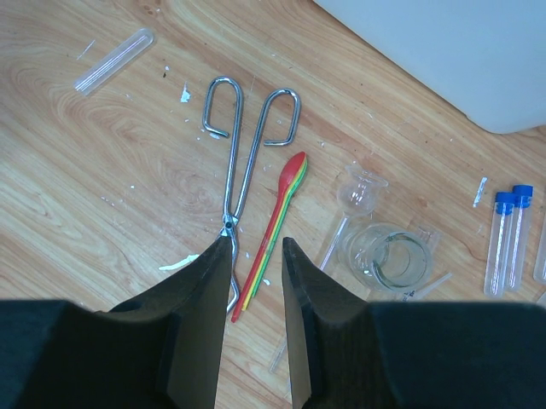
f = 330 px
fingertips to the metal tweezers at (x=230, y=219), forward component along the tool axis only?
8 centimeters.
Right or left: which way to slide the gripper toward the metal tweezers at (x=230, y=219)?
Left.
